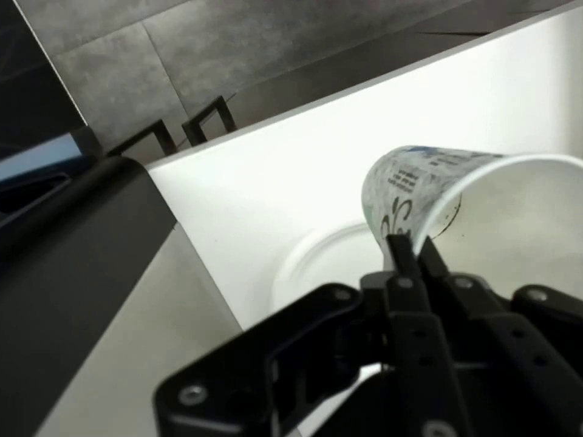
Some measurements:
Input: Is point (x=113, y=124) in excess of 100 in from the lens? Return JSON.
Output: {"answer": false}
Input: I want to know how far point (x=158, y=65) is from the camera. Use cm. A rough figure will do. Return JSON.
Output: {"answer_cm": 121}
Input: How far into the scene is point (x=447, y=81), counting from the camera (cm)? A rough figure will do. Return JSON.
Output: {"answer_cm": 40}
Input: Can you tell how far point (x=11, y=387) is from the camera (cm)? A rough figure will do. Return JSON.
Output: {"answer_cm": 22}
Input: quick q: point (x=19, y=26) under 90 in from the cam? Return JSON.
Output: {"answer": true}
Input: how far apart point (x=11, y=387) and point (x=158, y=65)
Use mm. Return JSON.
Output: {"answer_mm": 1124}
